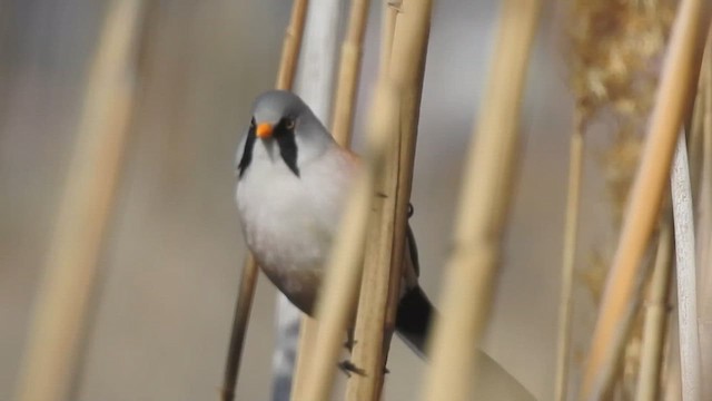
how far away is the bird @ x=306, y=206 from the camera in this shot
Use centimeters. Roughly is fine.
42 cm

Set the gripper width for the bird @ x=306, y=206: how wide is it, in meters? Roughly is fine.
0.05 m

